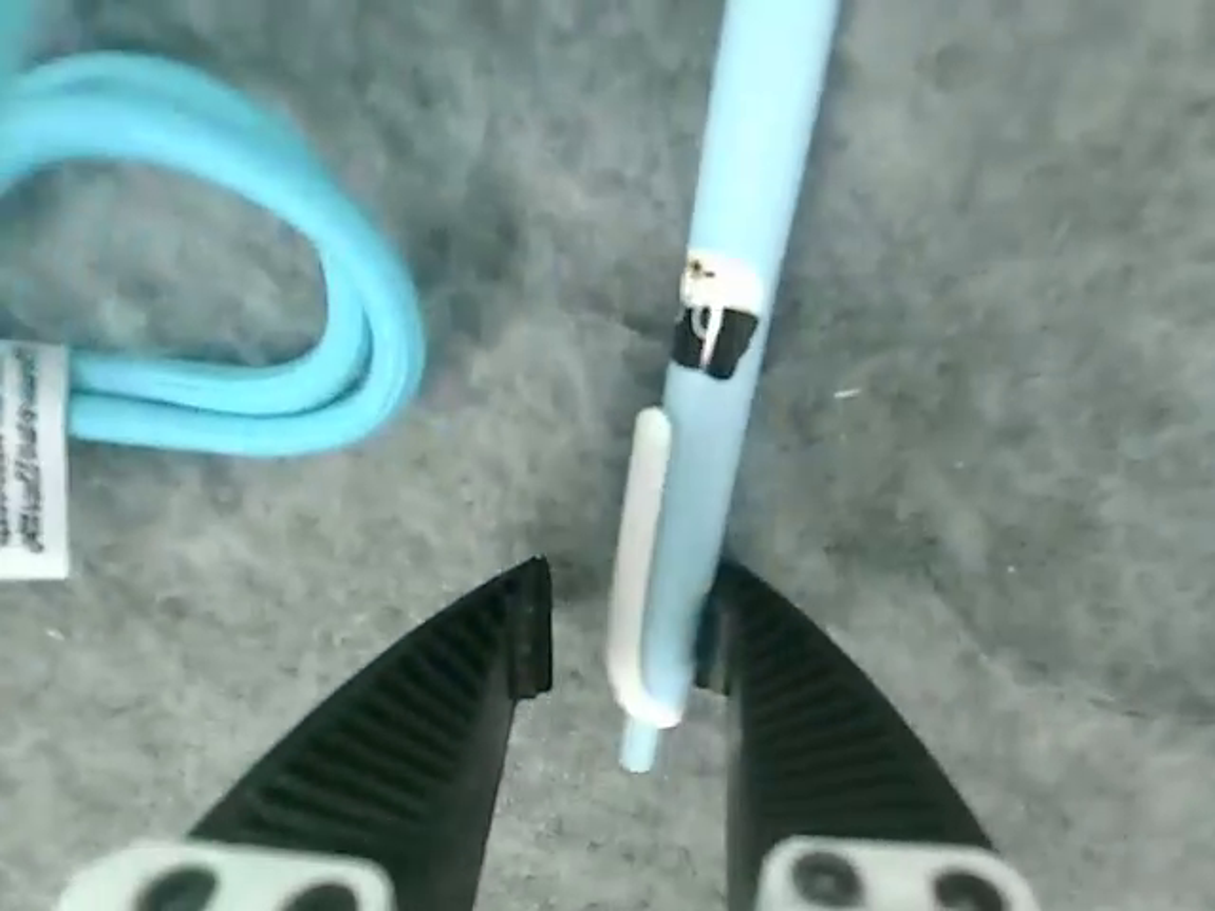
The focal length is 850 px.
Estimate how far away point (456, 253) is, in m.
0.107
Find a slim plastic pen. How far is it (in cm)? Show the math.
Pixel: (760, 154)
Edges: (666, 371), (754, 389)
Size in the image = √((754 − 666)² + (389 − 371)²) = 90 px
True size ≈ 1.1 cm
Distance from the camera = focal length × true size ÷ size in the image = 850 × 1.1 ÷ 90 = 10.4 cm
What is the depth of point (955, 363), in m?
0.112
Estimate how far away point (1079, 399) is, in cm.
11.4
